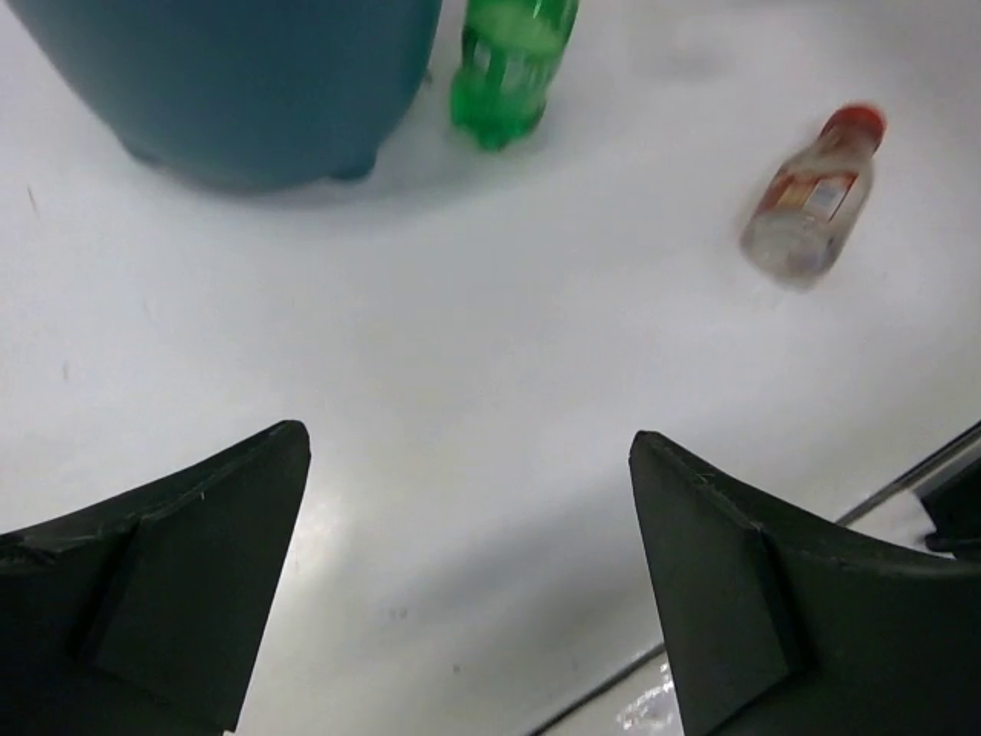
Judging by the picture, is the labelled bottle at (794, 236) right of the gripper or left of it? right
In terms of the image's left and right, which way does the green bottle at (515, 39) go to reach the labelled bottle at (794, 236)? right
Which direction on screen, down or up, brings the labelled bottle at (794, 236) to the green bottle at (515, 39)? up
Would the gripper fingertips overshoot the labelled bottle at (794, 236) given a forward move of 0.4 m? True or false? true
